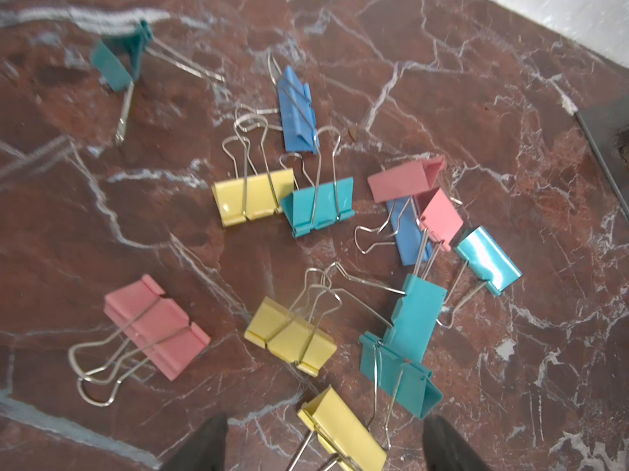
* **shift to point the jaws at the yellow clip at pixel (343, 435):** right 1.1 cm, down 6.6 cm
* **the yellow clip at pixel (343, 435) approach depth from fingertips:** 4.4 cm
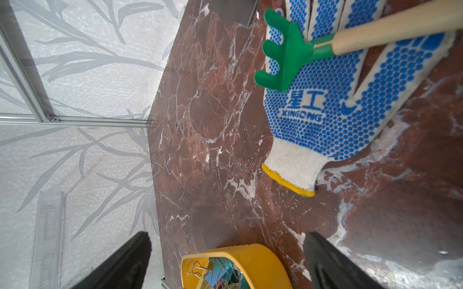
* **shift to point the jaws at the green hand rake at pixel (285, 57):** right 6.7 cm, up 8.9 cm
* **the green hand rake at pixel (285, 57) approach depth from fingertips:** 14.8 cm
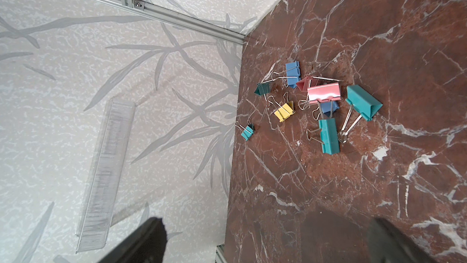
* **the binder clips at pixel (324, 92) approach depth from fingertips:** 25.3 cm
